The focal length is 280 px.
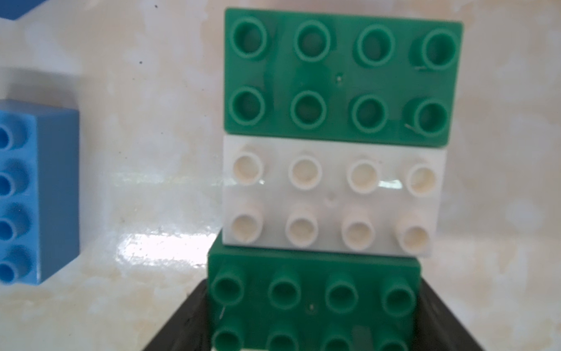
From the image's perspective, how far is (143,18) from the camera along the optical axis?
11.2 centimetres

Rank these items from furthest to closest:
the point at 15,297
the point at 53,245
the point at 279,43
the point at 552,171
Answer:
the point at 15,297
the point at 53,245
the point at 552,171
the point at 279,43

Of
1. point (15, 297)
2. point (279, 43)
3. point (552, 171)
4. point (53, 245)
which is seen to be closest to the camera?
point (279, 43)

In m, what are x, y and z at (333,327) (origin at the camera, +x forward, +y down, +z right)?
(0.088, 0.041, 0.016)

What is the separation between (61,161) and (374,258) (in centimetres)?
12.5

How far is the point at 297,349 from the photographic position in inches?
3.46

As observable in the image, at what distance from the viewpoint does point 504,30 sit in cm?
9.6

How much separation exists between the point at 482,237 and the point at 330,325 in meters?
0.083

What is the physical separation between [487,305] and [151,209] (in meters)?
0.159

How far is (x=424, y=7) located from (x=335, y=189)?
78 millimetres

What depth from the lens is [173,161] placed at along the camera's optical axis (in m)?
0.126

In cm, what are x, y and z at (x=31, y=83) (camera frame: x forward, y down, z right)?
(12.4, -3.7, -10.2)

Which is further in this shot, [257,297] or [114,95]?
[114,95]

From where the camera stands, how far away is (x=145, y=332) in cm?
15.1

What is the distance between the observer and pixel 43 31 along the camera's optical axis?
11.8 cm

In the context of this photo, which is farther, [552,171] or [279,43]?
[552,171]

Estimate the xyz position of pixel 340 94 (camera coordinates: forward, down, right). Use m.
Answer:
(0.072, -0.020, 0.016)

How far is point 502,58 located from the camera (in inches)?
3.90

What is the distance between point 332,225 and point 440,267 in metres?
0.077

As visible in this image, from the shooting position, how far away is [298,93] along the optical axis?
73 mm

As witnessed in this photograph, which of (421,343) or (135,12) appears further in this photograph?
(135,12)

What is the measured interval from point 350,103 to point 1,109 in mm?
122

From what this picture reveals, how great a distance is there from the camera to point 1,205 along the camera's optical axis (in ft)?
0.387
